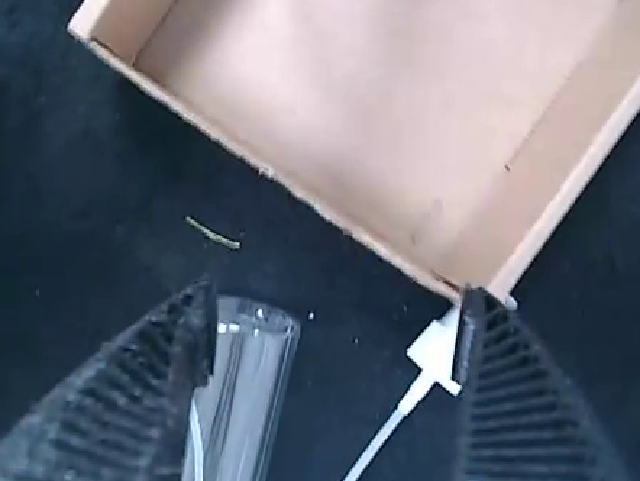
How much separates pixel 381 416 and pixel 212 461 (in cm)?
6.9

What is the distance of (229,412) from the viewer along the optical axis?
230 millimetres

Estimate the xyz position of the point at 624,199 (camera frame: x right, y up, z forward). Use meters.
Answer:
(0.115, 0.016, 0.254)

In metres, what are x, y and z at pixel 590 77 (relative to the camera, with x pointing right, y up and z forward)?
(0.093, 0.056, 0.229)

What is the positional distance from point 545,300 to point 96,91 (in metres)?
0.188

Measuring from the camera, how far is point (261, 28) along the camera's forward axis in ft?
0.784

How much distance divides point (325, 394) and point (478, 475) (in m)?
0.179

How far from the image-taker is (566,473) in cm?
8.7

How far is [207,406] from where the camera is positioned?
0.231 metres

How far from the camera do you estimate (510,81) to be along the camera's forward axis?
0.246m

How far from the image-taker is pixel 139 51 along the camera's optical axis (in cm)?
23.8

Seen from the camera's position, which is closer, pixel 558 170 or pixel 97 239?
pixel 558 170

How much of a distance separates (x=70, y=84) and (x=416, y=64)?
12.9cm

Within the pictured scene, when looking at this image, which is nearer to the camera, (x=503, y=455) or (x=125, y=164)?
(x=503, y=455)

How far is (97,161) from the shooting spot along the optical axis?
0.245m

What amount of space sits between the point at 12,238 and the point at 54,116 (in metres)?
0.050

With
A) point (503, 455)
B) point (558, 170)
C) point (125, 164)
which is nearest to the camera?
point (503, 455)

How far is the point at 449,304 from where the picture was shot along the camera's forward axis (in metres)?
0.258

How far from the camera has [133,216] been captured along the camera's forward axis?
248 millimetres

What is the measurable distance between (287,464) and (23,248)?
133 mm

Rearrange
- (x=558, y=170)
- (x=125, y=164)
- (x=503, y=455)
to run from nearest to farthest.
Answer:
(x=503, y=455), (x=558, y=170), (x=125, y=164)

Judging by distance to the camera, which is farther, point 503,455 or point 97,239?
point 97,239

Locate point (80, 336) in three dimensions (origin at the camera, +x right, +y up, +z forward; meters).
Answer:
(-0.093, -0.037, 0.255)
